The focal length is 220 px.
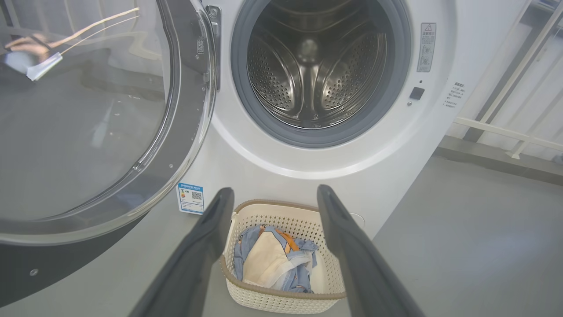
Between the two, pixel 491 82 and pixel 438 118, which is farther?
pixel 491 82

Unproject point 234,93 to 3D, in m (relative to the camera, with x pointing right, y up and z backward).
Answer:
(-0.091, 0.118, -0.425)

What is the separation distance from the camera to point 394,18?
34.2cm

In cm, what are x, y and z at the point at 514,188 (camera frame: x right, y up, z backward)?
(127.2, -18.6, -113.4)

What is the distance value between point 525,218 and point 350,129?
110.3 centimetres

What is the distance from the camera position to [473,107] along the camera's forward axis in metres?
1.25

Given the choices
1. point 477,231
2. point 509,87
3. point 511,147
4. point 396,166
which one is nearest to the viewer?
point 396,166

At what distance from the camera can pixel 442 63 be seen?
1.220ft

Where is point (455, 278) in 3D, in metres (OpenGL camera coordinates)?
(0.495, -0.354, -0.599)

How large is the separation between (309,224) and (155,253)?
379mm

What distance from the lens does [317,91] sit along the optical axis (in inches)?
18.12

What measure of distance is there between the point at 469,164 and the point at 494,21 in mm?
1276

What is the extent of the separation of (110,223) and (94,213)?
0.086ft

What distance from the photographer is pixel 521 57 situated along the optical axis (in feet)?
3.54

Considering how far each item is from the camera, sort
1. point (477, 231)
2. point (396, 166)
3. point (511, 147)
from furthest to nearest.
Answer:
1. point (511, 147)
2. point (477, 231)
3. point (396, 166)

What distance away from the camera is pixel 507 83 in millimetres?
1155

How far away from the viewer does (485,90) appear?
119.9cm

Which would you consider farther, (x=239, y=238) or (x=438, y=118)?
(x=239, y=238)

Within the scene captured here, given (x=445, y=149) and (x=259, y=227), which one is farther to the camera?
(x=445, y=149)

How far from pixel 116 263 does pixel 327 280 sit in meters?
0.48

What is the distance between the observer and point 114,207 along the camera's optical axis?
195 millimetres

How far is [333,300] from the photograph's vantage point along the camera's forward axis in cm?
38.2

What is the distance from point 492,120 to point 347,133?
1.42 meters
